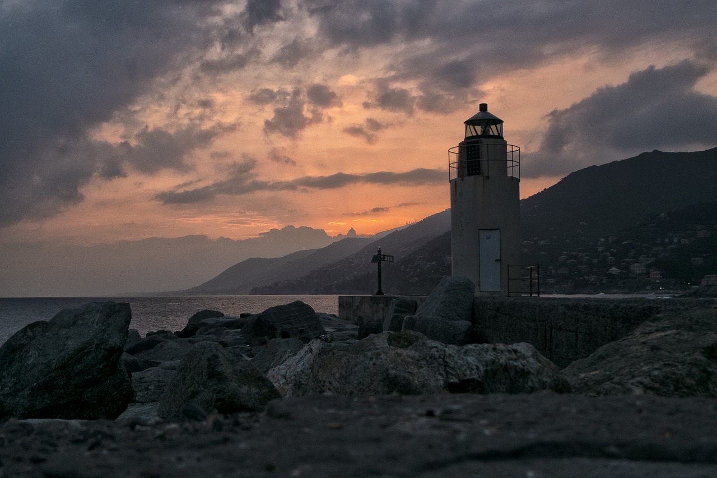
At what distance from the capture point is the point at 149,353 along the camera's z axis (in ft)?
52.2

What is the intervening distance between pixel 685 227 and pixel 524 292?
207ft

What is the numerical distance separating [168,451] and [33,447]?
0.92 metres

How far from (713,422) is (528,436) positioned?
101cm

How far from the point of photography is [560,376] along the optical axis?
5352 millimetres

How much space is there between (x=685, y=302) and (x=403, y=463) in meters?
5.65

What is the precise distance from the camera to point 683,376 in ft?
16.7

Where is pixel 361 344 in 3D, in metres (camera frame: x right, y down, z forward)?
(0.02, 0.98, 5.59)

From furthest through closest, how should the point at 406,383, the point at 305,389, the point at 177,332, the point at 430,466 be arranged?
the point at 177,332, the point at 305,389, the point at 406,383, the point at 430,466

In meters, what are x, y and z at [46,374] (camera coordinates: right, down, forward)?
(-4.05, 1.75, 7.81)

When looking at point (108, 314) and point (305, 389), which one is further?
point (108, 314)

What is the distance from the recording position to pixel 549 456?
266 cm

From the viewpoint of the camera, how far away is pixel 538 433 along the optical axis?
9.42ft

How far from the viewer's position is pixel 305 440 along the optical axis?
2916mm

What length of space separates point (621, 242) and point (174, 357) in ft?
218

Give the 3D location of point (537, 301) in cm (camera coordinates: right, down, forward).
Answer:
(299, 105, 1005)

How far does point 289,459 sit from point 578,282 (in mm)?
66387

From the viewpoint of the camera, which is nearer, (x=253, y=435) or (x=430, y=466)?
(x=430, y=466)

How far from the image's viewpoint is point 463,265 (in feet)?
58.3

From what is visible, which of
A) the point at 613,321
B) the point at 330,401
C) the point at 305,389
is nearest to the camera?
the point at 330,401

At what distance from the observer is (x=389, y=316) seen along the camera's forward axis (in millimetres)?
17203

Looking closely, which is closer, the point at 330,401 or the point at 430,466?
the point at 430,466

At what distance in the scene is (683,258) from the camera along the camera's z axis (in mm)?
62062
